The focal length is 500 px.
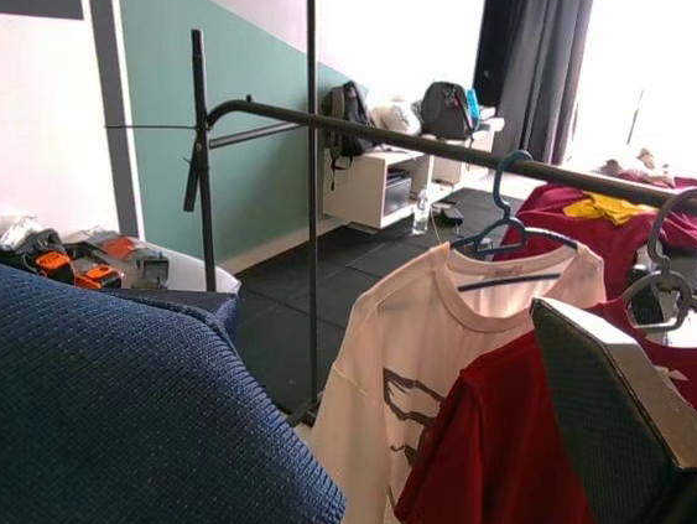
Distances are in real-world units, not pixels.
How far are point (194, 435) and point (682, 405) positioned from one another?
75 millimetres

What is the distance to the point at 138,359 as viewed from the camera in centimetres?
8.1

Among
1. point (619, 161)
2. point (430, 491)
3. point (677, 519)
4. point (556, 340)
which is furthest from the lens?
point (619, 161)

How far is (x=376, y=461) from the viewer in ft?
1.692

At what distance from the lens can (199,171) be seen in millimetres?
819

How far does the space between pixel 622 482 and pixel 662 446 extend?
0.011 metres

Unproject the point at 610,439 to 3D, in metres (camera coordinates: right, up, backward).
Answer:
(0.041, -0.028, -0.081)

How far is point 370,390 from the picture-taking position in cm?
50.2

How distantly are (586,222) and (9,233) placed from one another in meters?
1.646

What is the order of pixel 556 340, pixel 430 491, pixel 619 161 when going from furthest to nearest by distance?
1. pixel 619 161
2. pixel 430 491
3. pixel 556 340

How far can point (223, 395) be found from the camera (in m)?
0.082

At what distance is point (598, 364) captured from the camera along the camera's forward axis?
3.33 inches

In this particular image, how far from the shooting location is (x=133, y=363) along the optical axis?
8.0 cm

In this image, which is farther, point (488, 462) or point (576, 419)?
point (488, 462)

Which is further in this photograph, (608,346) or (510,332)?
(510,332)

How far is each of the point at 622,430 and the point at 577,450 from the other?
0.016 m

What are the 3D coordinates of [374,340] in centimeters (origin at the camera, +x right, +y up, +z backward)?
(2.5, -7.5, -49.3)

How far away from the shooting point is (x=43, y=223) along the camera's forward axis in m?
1.444

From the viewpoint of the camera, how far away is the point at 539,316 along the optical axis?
109mm

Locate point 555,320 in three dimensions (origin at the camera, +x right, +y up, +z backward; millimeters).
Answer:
(41, -12, -101)

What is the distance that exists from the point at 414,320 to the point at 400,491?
17.6 centimetres

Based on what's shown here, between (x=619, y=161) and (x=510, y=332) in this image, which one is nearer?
(x=510, y=332)

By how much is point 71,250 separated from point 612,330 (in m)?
1.591
